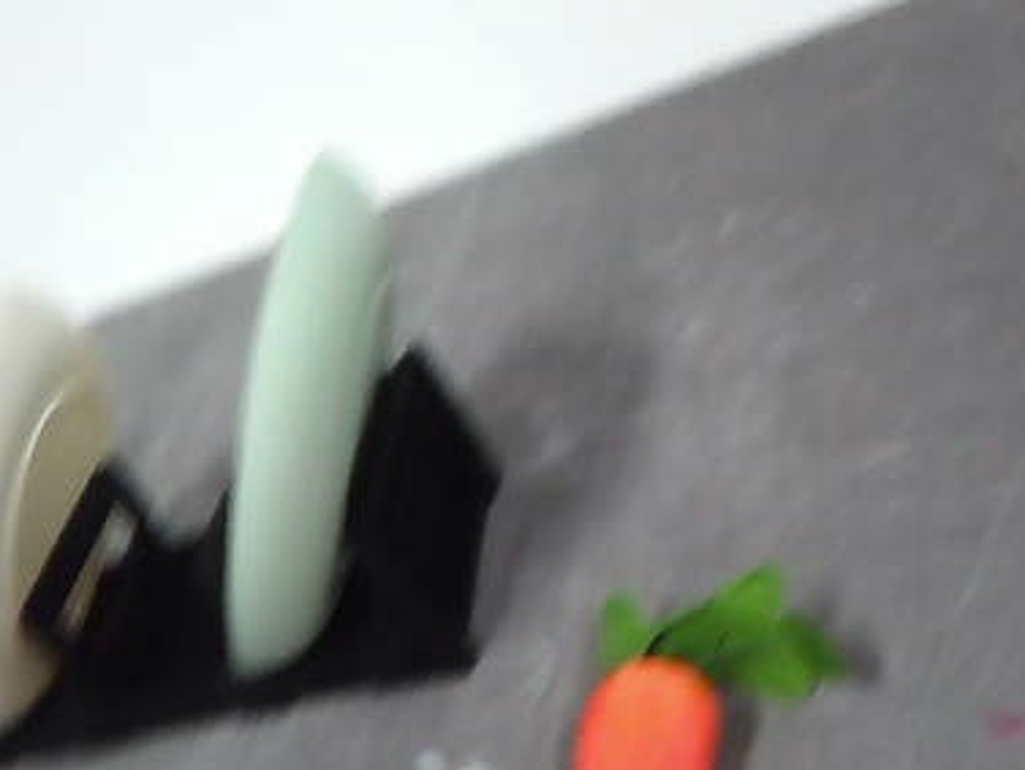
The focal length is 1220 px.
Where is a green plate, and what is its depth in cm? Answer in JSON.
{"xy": [303, 420], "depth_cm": 37.4}
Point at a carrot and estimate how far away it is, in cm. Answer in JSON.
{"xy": [651, 757], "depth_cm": 35.4}
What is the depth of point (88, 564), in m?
0.55
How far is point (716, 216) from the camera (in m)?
0.61
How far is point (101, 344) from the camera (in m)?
0.88
